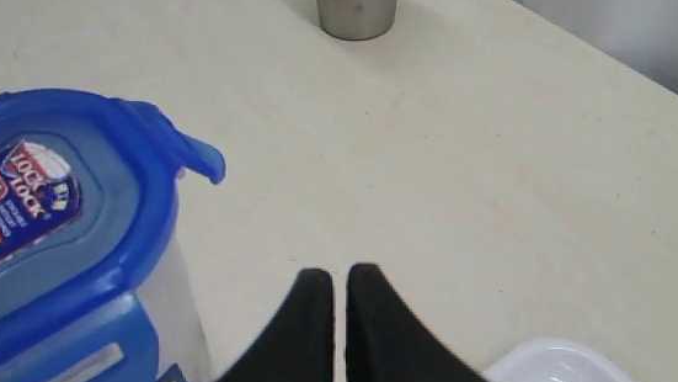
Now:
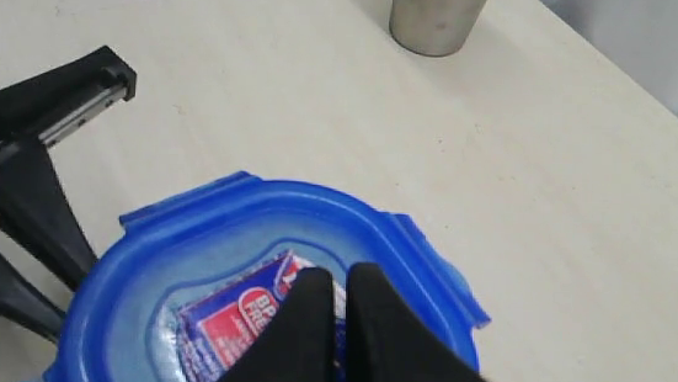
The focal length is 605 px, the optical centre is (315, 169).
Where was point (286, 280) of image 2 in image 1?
[12, 160]
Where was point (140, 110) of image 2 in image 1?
hidden
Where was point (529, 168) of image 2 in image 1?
[454, 124]
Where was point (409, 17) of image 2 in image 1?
[329, 7]
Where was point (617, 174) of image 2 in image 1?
[545, 117]
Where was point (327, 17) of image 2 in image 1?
[261, 23]
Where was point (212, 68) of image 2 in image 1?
[150, 82]
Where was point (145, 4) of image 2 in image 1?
[92, 38]
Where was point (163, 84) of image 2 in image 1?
hidden
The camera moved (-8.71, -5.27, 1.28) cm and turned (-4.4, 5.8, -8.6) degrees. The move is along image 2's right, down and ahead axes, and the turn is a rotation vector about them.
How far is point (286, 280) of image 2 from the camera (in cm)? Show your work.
Match in image 1: (12, 160)
Lens distortion: small
With the camera's turn undone = (12, 160) rotated by (4.4, -5.8, 8.6) degrees = (-63, 58)
Shift in x = -63 - 286 = -349 px
Pixels from centre = -63 - 315 = -378 px
Depth = (focal length * move right - pixels from centre * move ahead) / shift = (605 * (-8.71) - (-378) * 1.28) / (-349) = (-5269.55 - (-483.84)) / (-349) = -4785.71 / (-349) = 13.7 cm
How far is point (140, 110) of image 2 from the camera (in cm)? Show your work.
Match in image 1: hidden, so can't triangulate
Depth by eye ~ 40.4 cm
